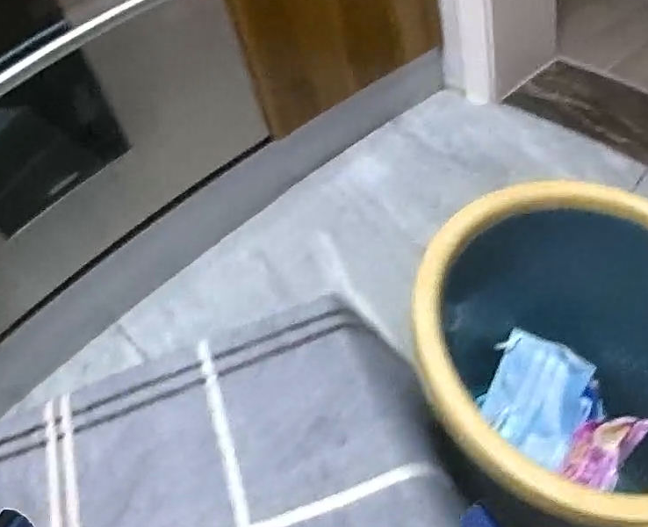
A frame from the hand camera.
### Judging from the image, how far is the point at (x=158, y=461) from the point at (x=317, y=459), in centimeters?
The point at (x=317, y=459) lies at a distance from the point at (x=158, y=461) of about 10.5cm.

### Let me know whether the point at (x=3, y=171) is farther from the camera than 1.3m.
no

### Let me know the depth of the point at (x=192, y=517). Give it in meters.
Seen from the camera, the point at (x=192, y=517) lies at a depth of 0.290m.

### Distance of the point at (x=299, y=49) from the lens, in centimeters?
From the viewpoint of this photo, the point at (x=299, y=49) is 76.4cm away.

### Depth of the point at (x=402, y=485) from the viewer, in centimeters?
The range from the camera to the point at (x=402, y=485) is 28.5cm.

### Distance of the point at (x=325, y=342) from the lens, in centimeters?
From the viewpoint of this photo, the point at (x=325, y=342) is 36.5cm away.

